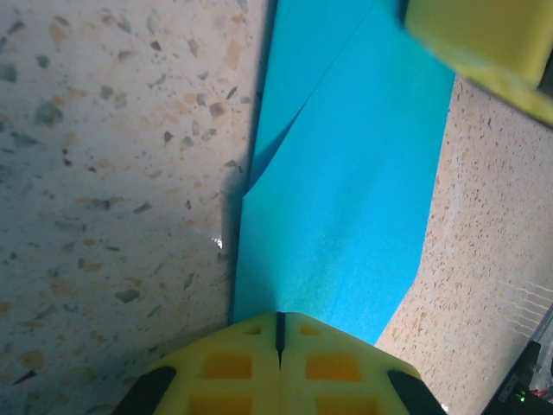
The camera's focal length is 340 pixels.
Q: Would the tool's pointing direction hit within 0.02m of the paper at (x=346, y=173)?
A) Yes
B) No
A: B
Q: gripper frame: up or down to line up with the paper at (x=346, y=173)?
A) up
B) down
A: A
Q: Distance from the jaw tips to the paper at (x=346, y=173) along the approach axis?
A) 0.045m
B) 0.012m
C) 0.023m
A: C
